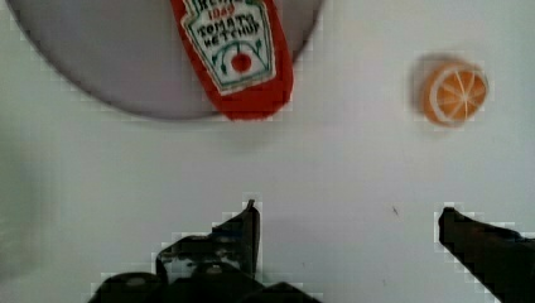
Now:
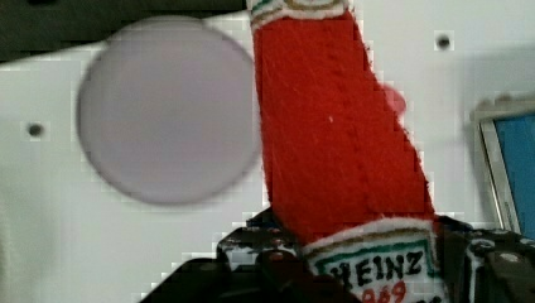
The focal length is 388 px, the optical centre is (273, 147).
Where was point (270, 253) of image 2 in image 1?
on the gripper
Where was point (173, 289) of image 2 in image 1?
on the gripper
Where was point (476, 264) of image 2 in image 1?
on the gripper
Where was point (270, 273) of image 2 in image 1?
on the gripper
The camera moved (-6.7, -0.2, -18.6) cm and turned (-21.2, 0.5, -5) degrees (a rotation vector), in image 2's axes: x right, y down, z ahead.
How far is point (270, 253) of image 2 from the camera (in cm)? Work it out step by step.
Match in image 1: it moves with the camera, so can't triangulate
Depth ≈ 11.1 cm
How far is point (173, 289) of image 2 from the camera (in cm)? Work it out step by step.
Match in image 1: it moves with the camera, so can't triangulate
Depth ≈ 9.3 cm
